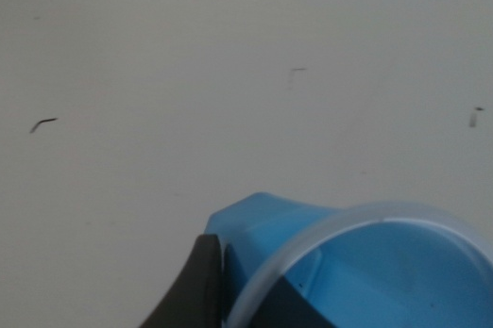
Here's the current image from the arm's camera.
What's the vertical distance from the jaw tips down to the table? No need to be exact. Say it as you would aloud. thirteen centimetres
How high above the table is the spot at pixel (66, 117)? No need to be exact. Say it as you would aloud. zero centimetres
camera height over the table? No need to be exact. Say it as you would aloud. twenty-five centimetres
